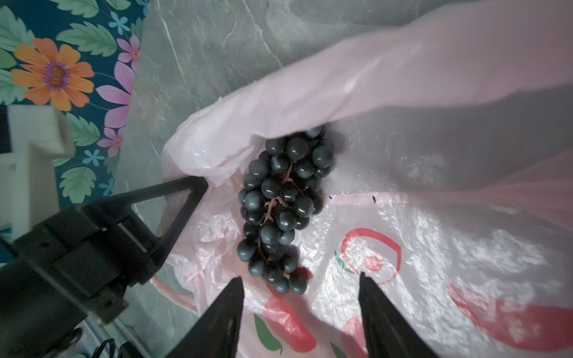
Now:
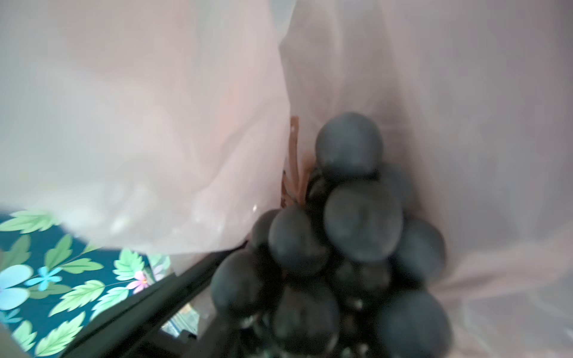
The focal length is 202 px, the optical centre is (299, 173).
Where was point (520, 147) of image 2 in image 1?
[364, 171]
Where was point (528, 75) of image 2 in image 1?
[366, 154]
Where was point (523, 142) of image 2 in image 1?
[365, 170]
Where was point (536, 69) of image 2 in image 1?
[367, 153]
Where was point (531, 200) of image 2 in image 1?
[366, 186]
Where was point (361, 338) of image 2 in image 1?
moved
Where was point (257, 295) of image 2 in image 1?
moved
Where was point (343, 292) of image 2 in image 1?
moved
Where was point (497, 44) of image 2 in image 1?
[361, 145]
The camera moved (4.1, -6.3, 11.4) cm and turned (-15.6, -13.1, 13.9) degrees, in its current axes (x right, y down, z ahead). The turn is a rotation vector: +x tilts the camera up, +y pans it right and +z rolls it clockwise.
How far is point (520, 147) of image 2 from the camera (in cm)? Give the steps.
Match in image 1: (364, 171)
Lens distortion: small
Corrected for the turn = (364, 171) rotated by (15.6, 13.1, -13.9) degrees = (415, 86)
Parallax in x = 415 - 520 = -105 px
Pixels from centre = 415 - 299 = 116 px
Depth = (focal length · move right - pixels from centre · move ahead) / parallax = (202 · 4.1 - 116 · 11.4) / (-105) = (828.2 - 1322.4) / (-105) = -494.2 / (-105) = 4.7 cm
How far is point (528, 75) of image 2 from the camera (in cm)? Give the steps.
Match in image 1: (366, 154)
Lens distortion: small
Corrected for the turn = (366, 154) rotated by (15.6, 13.1, -13.9) degrees = (415, 64)
Parallax in x = 415 - 528 = -113 px
Pixels from centre = 415 - 299 = 116 px
Depth = (focal length · move right - pixels from centre · move ahead) / parallax = (202 · 4.1 - 116 · 11.4) / (-113) = (828.2 - 1322.4) / (-113) = -494.2 / (-113) = 4.4 cm
